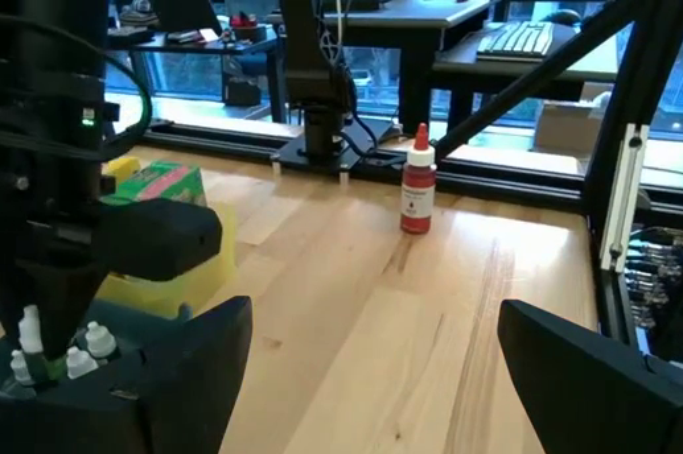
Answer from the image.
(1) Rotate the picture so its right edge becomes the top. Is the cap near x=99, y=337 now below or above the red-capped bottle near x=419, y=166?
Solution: below
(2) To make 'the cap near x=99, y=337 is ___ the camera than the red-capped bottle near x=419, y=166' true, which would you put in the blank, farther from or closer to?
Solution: closer to
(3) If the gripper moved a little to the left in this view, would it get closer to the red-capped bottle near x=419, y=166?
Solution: no
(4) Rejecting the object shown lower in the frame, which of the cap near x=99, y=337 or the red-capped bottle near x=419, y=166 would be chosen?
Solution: the red-capped bottle
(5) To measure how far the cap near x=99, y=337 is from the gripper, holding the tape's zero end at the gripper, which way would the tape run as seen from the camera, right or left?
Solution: left
